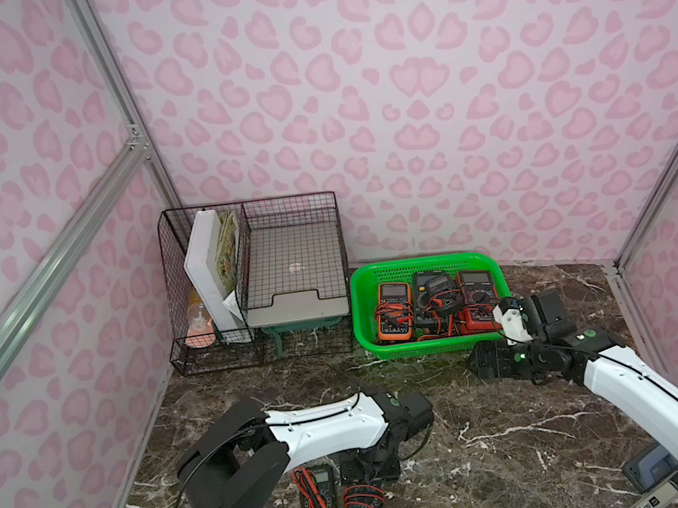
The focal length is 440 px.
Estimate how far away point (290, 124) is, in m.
0.961
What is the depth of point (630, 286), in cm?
124.4
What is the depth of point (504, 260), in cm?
125.9
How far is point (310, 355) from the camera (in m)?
1.042
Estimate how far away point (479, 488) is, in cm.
85.2
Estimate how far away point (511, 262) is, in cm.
126.9
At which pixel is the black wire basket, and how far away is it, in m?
(227, 269), 0.976 m
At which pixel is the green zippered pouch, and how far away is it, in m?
(297, 274), 0.934 m
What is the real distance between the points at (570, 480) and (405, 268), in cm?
59.8
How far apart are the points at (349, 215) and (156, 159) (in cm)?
45.8
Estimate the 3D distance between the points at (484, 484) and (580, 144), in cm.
77.2
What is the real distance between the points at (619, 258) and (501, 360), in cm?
71.4
